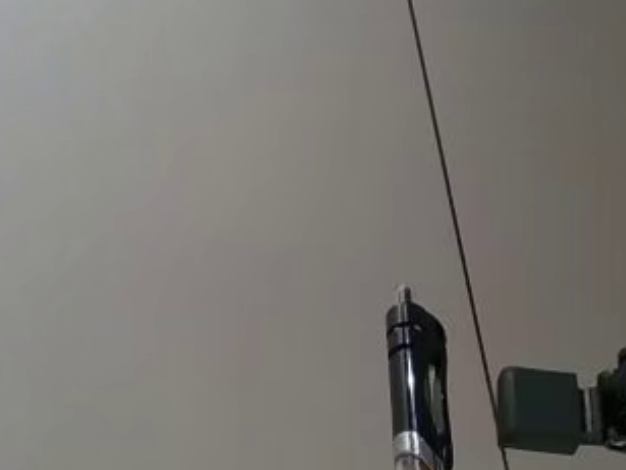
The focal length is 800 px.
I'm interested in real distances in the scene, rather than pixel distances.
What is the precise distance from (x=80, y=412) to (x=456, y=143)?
33.7 centimetres

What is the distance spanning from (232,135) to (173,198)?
0.187 feet

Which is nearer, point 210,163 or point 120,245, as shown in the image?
point 120,245

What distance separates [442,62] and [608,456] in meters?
0.353

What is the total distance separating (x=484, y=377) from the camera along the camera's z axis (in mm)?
571

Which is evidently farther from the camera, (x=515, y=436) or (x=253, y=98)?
(x=253, y=98)

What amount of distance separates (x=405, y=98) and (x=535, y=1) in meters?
0.209

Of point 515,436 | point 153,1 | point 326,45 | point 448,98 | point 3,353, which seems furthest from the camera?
point 448,98

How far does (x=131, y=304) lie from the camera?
1.381 feet

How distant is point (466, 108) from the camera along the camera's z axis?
61.3 centimetres

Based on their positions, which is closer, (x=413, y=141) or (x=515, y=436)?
(x=515, y=436)

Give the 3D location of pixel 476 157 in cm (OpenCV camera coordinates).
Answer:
(12.7, -5.9, 61.1)

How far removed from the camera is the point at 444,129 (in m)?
0.594

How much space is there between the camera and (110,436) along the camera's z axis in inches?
15.79

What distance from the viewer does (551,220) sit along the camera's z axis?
2.153ft

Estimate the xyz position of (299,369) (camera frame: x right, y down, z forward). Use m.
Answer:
(-0.007, 0.080, 0.476)

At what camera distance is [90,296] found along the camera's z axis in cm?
40.9

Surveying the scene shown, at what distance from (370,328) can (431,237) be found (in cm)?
9.1

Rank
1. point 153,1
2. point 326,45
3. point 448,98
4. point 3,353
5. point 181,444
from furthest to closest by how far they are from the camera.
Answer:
point 448,98
point 326,45
point 153,1
point 181,444
point 3,353

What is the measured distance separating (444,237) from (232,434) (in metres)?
0.220

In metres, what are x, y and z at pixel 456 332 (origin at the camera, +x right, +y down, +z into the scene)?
(0.103, 0.070, 0.562)

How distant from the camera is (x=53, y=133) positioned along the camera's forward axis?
1.359ft

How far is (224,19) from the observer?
491mm
